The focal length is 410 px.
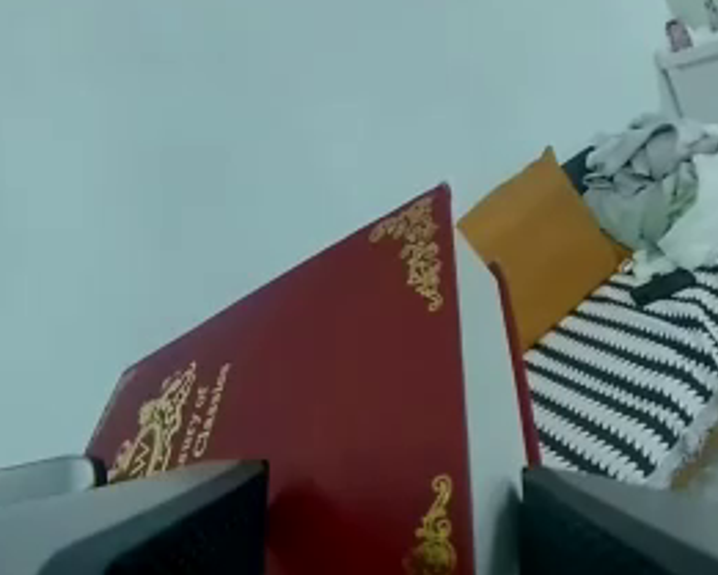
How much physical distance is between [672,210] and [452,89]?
2.183 feet

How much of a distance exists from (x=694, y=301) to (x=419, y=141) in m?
0.777

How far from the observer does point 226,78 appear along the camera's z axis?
94.4cm

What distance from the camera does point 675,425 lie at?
570 mm

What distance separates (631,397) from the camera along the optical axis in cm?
65.3

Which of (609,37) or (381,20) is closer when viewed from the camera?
(381,20)

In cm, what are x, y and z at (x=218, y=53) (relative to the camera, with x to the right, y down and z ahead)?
(-35.6, -57.1, 92.9)

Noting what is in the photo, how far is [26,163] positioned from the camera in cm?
86.6

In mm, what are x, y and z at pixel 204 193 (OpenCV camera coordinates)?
(-377, -224, 980)

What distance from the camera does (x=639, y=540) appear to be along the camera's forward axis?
60 mm

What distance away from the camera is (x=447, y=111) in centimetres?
107.5

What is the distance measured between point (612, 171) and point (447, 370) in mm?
1155

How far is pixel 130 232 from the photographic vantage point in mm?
955

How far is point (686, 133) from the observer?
32.87 inches

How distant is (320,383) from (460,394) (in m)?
0.046

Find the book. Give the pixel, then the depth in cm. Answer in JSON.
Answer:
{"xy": [323, 507], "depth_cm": 11.0}

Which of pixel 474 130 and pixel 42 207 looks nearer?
pixel 42 207

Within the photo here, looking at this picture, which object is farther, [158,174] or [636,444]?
[158,174]
